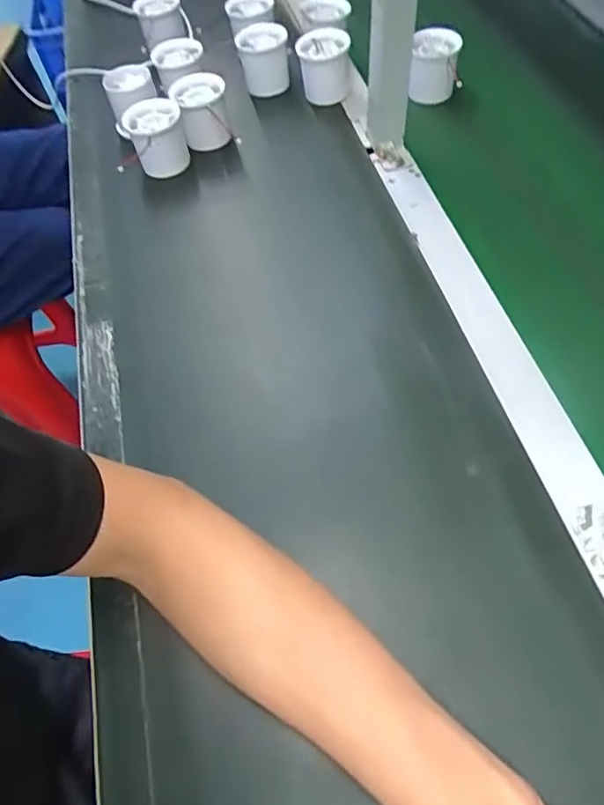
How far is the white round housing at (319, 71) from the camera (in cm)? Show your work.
Endpoints: (324, 27), (323, 107)
True size ≈ 8.7 cm
Apparent size = √((324 − 323)² + (107 − 27)²) = 80 px
Focal length ≈ 560 px
Distance from the camera = focal length × true size / apparent size = 560 × 8.7 / 80 = 60.9 cm
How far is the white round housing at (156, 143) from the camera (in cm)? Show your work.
Endpoints: (147, 99), (165, 179)
True size ≈ 8.2 cm
Apparent size = √((165 − 147)² + (179 − 99)²) = 82 px
Distance from the camera = focal length × true size / apparent size = 560 × 8.2 / 82 = 56.0 cm
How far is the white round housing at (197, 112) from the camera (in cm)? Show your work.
Endpoints: (190, 74), (219, 149)
True size ≈ 8.3 cm
Apparent size = √((219 − 190)² + (149 − 74)²) = 80 px
Distance from the camera = focal length × true size / apparent size = 560 × 8.3 / 80 = 58.1 cm
